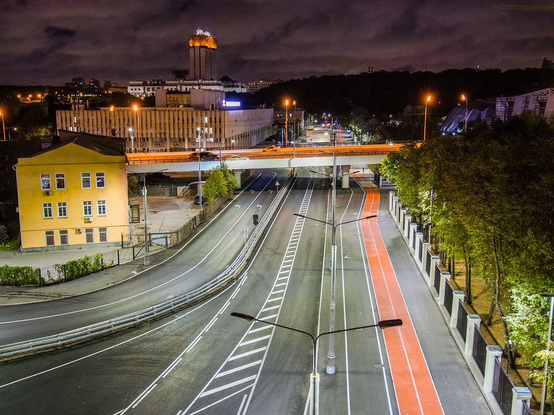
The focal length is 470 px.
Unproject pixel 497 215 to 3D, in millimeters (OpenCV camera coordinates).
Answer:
(9590, 339, 20372)

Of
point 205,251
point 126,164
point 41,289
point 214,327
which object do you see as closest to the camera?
point 214,327

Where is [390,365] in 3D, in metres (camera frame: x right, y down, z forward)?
(5.22, 7.27, 21.61)

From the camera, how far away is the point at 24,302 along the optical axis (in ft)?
97.3

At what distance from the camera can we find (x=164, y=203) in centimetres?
5949

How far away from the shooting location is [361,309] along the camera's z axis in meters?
27.8

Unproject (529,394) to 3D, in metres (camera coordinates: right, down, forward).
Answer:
(8.64, 6.42, 16.04)

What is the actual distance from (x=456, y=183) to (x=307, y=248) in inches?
679

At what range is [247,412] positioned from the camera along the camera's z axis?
18.3 metres

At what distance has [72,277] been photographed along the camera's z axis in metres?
33.8

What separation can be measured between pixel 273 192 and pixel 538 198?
149 ft

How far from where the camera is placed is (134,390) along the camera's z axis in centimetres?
1988

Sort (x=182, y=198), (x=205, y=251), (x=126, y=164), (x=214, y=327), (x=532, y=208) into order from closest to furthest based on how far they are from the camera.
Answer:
(x=532, y=208) < (x=214, y=327) < (x=205, y=251) < (x=126, y=164) < (x=182, y=198)

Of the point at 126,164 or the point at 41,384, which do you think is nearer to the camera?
the point at 41,384

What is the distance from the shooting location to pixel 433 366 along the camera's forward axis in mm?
21418

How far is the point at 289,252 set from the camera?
3914 cm

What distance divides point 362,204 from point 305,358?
35.1 metres

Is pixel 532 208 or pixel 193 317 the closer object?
pixel 532 208

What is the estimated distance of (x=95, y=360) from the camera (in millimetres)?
22491

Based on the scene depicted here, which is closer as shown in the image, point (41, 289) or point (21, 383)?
point (21, 383)

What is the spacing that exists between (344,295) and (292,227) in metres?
17.3

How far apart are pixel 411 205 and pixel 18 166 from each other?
33.0m

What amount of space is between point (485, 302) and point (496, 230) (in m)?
9.14
